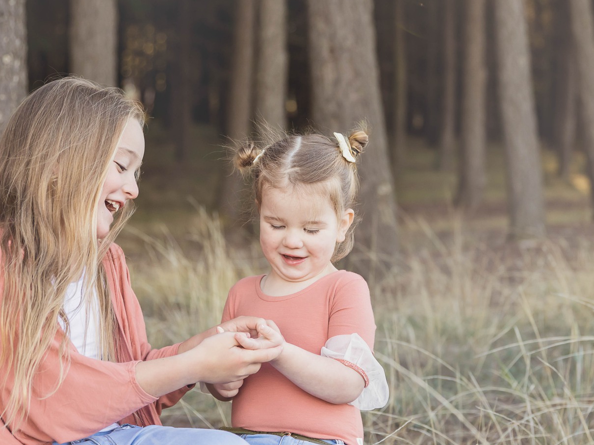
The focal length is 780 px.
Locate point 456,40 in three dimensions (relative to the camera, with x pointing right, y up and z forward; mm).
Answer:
(6013, 6870, 29510)

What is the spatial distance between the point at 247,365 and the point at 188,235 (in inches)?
341

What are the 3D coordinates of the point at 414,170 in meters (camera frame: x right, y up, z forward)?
(3.67, 1.62, 24.46)

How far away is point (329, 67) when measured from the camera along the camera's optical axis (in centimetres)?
647

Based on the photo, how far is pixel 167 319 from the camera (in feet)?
16.2

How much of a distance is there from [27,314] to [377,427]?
1888mm

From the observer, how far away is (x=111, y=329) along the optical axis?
2356mm

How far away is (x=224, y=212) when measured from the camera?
12.6 m

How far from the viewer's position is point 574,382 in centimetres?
388

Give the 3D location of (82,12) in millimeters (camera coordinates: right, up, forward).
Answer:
(-2296, 2251, 8190)

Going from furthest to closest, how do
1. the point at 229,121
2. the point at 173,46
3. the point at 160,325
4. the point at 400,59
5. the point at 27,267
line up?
the point at 173,46
the point at 400,59
the point at 229,121
the point at 160,325
the point at 27,267

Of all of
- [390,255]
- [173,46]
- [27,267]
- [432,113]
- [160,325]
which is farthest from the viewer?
[432,113]

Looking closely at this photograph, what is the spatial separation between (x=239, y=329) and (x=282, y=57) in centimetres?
906

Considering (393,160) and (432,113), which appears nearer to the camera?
(393,160)

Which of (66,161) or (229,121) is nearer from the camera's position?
(66,161)

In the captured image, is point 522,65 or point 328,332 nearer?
point 328,332

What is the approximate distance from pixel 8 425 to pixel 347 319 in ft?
3.10

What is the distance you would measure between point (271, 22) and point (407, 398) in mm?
7841

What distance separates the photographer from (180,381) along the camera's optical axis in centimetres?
203

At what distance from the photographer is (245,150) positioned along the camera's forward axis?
7.90 ft

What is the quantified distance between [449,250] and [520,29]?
334cm

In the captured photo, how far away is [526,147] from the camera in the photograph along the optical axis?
416 inches

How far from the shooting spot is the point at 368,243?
257 inches
